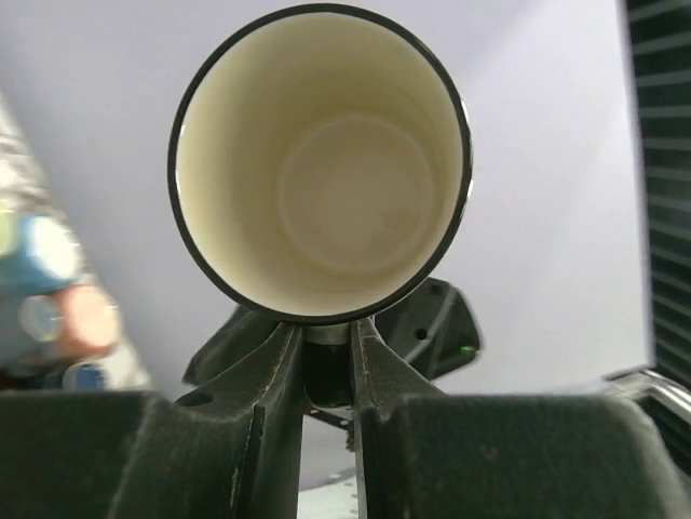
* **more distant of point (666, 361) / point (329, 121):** Point (666, 361)
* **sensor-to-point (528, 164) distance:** 71 cm
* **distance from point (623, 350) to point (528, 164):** 45 cm
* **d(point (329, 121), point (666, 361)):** 311 cm
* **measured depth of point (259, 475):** 6 cm
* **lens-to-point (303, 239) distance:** 17 cm
